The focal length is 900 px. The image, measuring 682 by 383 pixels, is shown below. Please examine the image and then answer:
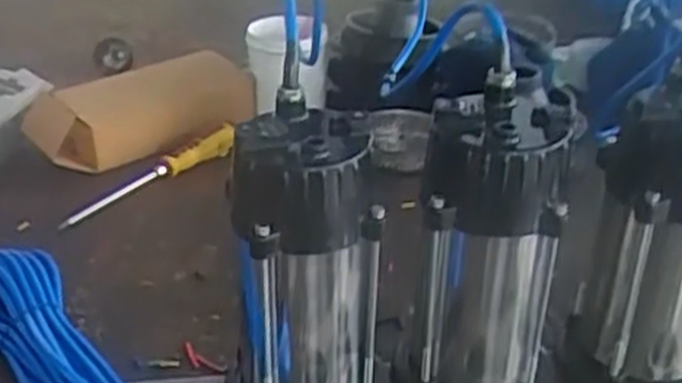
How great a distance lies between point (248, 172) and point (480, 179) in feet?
0.47

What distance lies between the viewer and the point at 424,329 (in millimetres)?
634

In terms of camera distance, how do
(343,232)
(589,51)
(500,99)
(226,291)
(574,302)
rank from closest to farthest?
(343,232) < (500,99) < (574,302) < (226,291) < (589,51)

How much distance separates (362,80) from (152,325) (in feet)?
1.29

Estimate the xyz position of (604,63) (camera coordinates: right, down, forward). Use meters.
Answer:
(0.319, -0.156, 1.131)

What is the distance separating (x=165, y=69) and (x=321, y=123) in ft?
1.54

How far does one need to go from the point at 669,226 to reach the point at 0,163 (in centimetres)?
66.9

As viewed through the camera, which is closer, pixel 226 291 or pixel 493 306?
pixel 493 306

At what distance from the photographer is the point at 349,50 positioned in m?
1.04

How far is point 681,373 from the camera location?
2.158ft

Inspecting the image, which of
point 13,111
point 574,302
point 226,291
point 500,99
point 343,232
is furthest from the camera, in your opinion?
point 13,111

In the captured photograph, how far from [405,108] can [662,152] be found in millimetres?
494

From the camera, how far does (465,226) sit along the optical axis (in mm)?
570

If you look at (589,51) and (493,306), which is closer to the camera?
(493,306)

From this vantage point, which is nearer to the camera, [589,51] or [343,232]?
[343,232]

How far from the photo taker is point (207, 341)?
76.8cm

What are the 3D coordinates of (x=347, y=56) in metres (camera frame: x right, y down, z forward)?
(0.007, -0.151, 1.017)

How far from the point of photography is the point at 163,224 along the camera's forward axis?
852mm

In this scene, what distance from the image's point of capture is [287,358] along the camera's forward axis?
655mm

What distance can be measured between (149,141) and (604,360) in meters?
0.57

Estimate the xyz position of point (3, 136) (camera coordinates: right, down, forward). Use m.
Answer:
(-0.359, -0.059, 0.939)

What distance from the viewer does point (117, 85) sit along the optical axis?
38.98 inches

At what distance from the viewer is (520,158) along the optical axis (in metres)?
0.55
